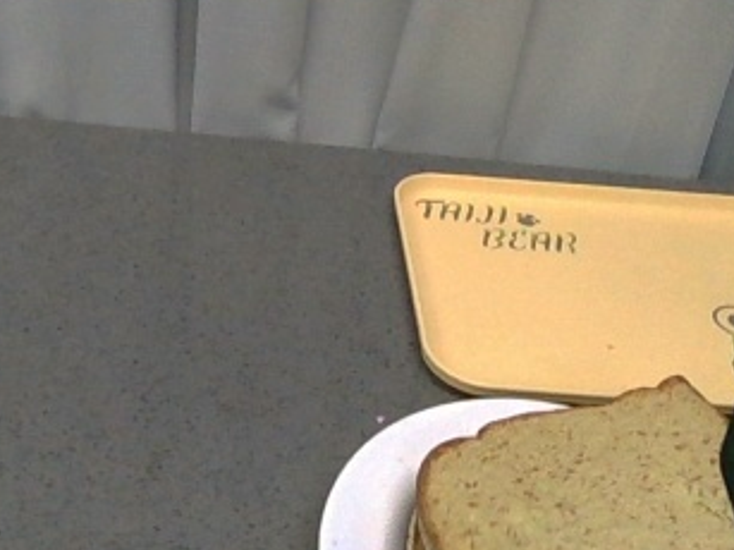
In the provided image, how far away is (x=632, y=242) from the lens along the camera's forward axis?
69.2 centimetres

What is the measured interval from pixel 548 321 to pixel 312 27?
0.280 m

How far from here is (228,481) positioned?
454 mm

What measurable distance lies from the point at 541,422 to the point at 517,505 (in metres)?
0.054

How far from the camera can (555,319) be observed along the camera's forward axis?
1.978ft

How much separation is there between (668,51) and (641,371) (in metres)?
0.271

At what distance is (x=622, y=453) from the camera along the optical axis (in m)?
0.408

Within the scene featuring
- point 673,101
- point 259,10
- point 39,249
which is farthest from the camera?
point 673,101

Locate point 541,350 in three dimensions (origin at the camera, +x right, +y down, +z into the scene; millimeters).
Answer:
(99, 43, 575)

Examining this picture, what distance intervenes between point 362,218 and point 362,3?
15.9cm

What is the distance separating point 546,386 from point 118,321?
0.243 metres

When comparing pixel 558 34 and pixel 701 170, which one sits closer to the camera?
pixel 558 34

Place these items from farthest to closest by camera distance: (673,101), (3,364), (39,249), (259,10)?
1. (673,101)
2. (259,10)
3. (39,249)
4. (3,364)

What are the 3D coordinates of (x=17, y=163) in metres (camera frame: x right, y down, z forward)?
(-0.255, -0.081, 0.670)

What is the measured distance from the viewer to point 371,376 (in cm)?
53.5

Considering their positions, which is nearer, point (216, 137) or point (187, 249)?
point (187, 249)

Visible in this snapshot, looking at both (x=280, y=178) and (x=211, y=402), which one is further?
(x=280, y=178)

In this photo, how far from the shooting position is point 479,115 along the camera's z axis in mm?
743

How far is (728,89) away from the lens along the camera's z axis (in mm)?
771

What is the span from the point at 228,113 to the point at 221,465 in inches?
13.89

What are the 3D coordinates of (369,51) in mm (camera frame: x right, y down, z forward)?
(1, -167, 716)

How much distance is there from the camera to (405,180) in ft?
2.308

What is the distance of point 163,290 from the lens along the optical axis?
57.1 centimetres
